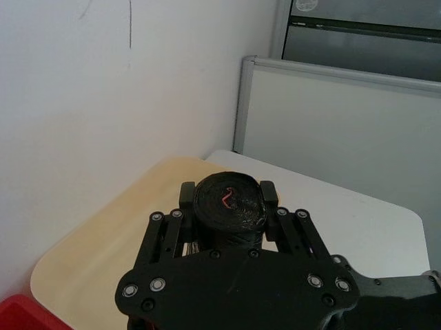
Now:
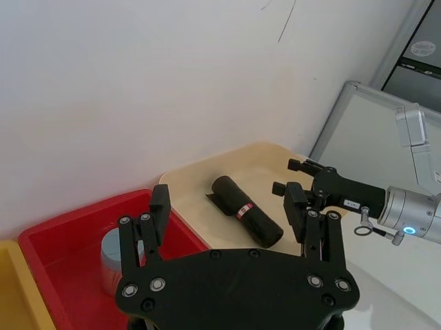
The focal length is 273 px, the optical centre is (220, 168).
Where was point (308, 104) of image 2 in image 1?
[207, 98]
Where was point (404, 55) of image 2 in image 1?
[292, 13]
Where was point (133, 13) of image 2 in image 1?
out of view
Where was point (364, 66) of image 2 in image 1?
[256, 36]
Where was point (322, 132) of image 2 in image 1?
[237, 116]
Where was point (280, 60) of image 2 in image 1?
[144, 68]
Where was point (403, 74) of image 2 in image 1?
[297, 33]
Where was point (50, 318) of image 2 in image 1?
out of view
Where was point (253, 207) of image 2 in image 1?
hidden
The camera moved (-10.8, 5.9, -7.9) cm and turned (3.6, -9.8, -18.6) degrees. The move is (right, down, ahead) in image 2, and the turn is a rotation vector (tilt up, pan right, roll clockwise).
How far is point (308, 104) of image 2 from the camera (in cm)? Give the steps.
Match in image 1: (207, 98)
Lens distortion: small
Without the rotation = (207, 98) rotated by (-3.6, 9.8, 18.6) degrees = (273, 122)
Parallax in x = 273 - 308 = -35 px
Pixels from centre = 273 - 220 = 53 px
Depth = (focal length * move right - pixels from centre * move ahead) / parallax = (273 * (-10.8) - 53 * (-7.9)) / (-35) = (-2948.4 - (-418.7)) / (-35) = -2529.7 / (-35) = 72.3 cm
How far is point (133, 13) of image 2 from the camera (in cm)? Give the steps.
Match in image 1: out of view, so can't triangulate
Estimated depth: about 28.8 cm
